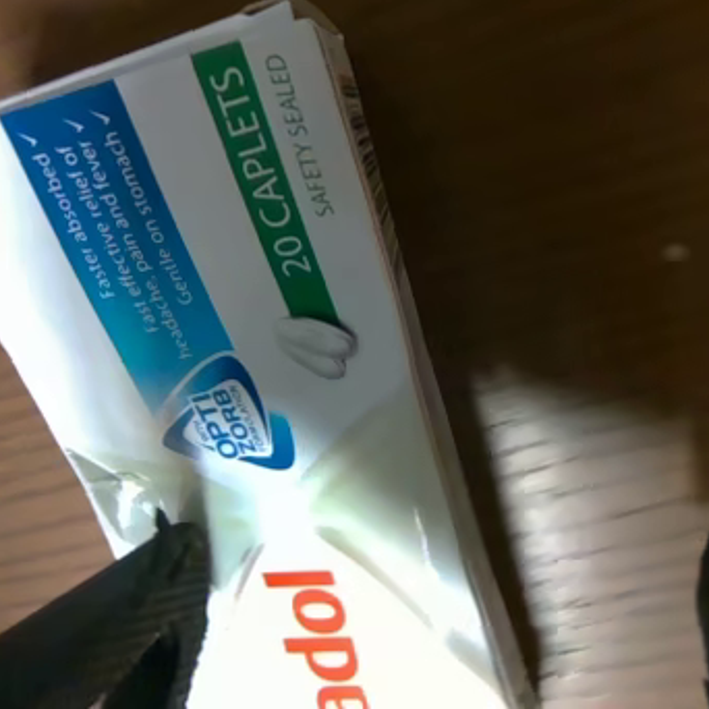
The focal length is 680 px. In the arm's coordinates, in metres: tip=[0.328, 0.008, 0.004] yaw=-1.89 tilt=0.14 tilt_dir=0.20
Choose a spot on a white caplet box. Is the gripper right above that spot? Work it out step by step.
White caplet box: pixel (210, 318)
Going straight down, the gripper lands at: (452, 568)
Offset right in the image ≈ -0.031 m
Offset up in the image ≈ 0.037 m
Image right, in the arm's axes = (cos(yaw), sin(yaw)) = (cos(-1.89), sin(-1.89)) = (-0.314, -0.949)
Image up, in the arm's axes = (-sin(yaw), cos(yaw)) = (0.949, -0.314)
Move = offset right × image right + offset up × image up = -0.031 × (-0.314, -0.949) + 0.037 × (0.949, -0.314) = (0.045, 0.018) m
Goal = tip + move = (0.328, 0.008) + (0.045, 0.018) = (0.373, 0.026) m
Distance to move = √(0.045² + 0.018²) = 0.048 m
Lined up (within 0.02 m)? 0.048 ≥ 0.02, so no
